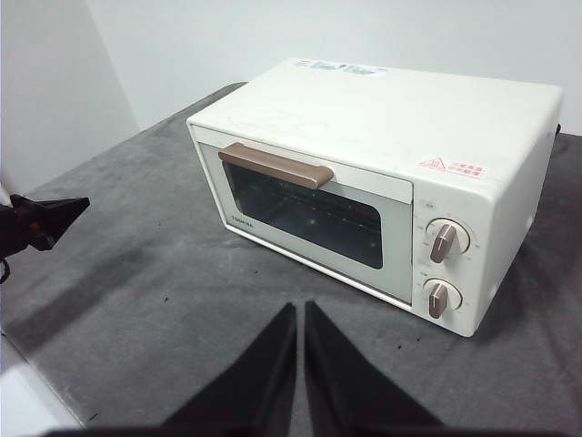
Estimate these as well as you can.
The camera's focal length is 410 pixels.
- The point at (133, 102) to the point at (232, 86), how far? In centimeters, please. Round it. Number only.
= 68
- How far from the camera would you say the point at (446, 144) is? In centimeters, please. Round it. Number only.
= 37
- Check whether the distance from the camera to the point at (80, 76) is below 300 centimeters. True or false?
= True
